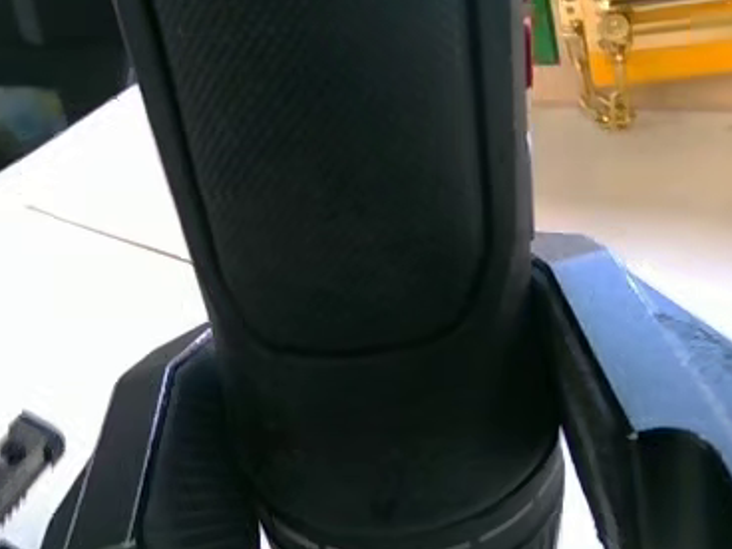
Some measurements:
(1) Checking: how far is the surface at (0, 448) from my camera right now? (in mm) Reply in plain English.
Solution: The distance from the camera to the surface at (0, 448) is 170 mm.
(2) Give me the direct distance from the surface at (158, 118) to the surface at (671, 62). (in mm) Reply in plain English.
Solution: In the real scene, the surface at (158, 118) and the surface at (671, 62) are separated by 377 mm, point to point.
(3) Which is at a greater distance from the camera, the surface at (339, 255) or the surface at (671, 62)? Reply in plain English.
Solution: Of the surface at (339, 255) and the surface at (671, 62), the one sitting further away is the surface at (671, 62).
(4) Check: the surface at (639, 359) nearer than 47 mm to camera?
Solution: no
